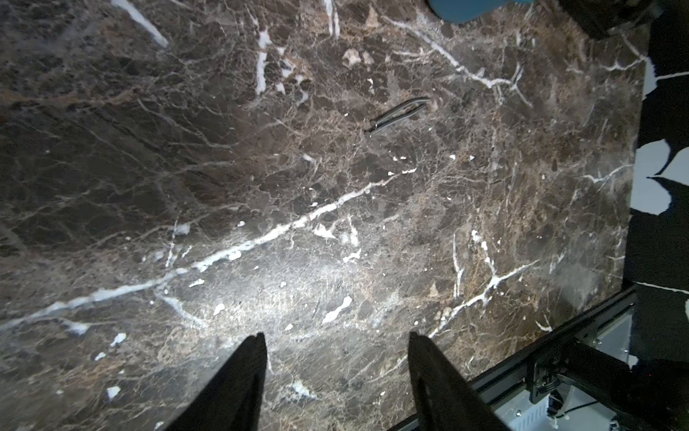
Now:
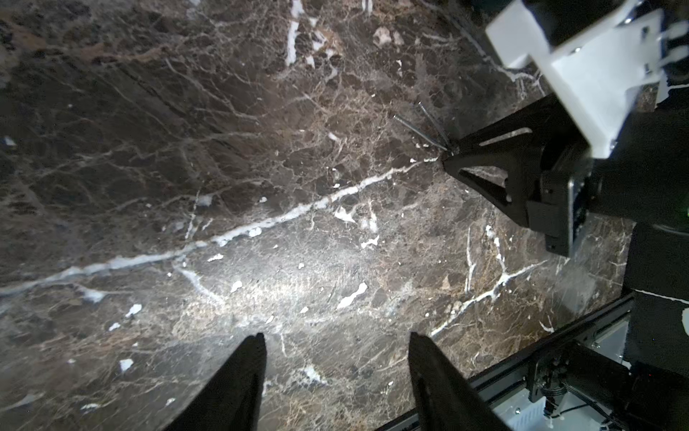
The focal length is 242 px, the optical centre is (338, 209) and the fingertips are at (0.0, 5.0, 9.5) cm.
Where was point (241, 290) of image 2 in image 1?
[224, 312]
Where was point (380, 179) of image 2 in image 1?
[359, 194]
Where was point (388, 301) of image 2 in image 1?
[374, 312]
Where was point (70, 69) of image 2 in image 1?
[46, 118]
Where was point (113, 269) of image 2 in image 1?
[97, 301]
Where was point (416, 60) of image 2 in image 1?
[388, 77]
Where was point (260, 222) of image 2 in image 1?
[239, 245]
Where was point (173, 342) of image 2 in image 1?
[158, 367]
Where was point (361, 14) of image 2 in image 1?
[329, 39]
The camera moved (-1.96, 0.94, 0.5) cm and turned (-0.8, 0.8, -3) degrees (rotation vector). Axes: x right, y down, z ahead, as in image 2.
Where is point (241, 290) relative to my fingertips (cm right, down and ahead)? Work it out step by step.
In image 1: (224, 312)
Lens distortion: small
With the camera's turn undone = (224, 312) rotated by (0.8, -0.8, 3) degrees = (215, 303)
Shift in x = 215 - 241 = -26 px
Pixels from centre = 215 - 338 = -123 px
Depth = (focal length * move right - pixels from centre * move ahead) / shift = (242 * (-1.96) - (-123) * 0.5) / (-26) = (-474.32 - (-61.5)) / (-26) = -412.82 / (-26) = 15.9 cm
Right of the camera ≈ -6.3 cm
Down from the camera ≈ 5.0 cm
From the fingertips = (right, down, depth) - fingertips = (-6.3, 5.0, 15.9) - (0.0, 5.0, 9.5) = (-6.3, 0.0, 6.4) cm
Between the fingers? no
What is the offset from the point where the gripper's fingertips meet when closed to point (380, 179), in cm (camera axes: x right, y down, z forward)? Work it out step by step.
In image 1: (359, 194)
Lens distortion: small
With the camera's turn undone = (359, 194) rotated by (0.8, -0.8, 3) degrees = (356, 192)
Shift in x = 356 - 380 = -24 px
Pixels from centre = 356 - 338 = 18 px
Depth = (focal length * move right - pixels from centre * move ahead) / shift = (242 * (-1.96) - 18 * 0.5) / (-24) = (-474.32 - 9) / (-24) = -483.32 / (-24) = 20.1 cm
Right of the camera = (x - centre x) * depth / focal length = (380 - 338) * 20.1 / 242 = 3.5 cm
Down from the camera = (y - centre y) * depth / focal length = (179 - 209) * 20.1 / 242 = -2.5 cm
From the fingertips = (right, down, depth) - fingertips = (3.5, -2.5, 20.1) - (0.0, 5.0, 9.5) = (3.5, -7.5, 10.6) cm
Between the fingers? no
